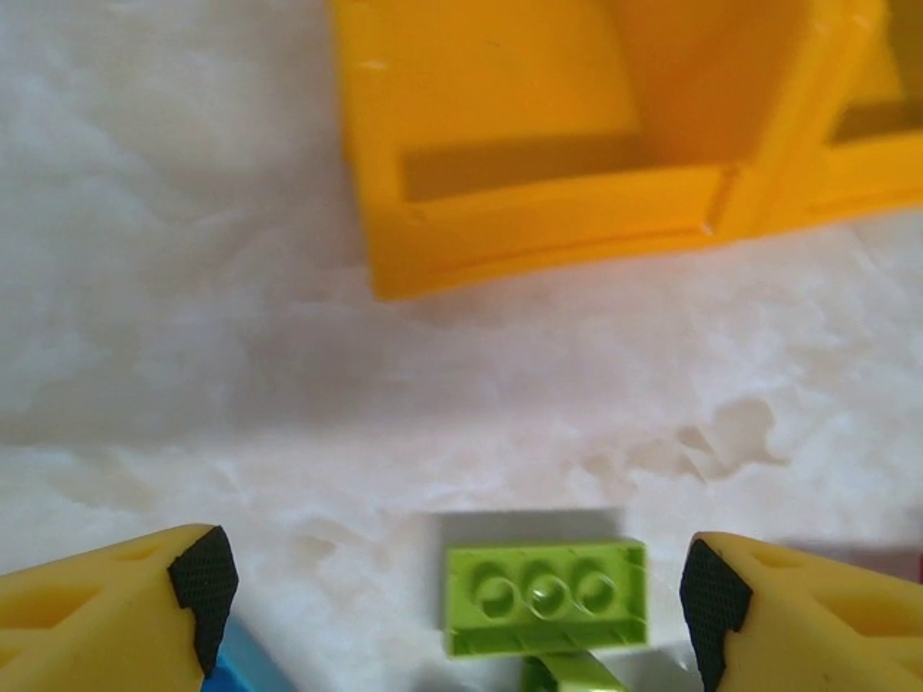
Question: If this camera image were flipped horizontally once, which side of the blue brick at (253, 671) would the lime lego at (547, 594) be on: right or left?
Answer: left

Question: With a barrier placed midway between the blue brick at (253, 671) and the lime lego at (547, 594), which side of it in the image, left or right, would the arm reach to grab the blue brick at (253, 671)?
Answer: left

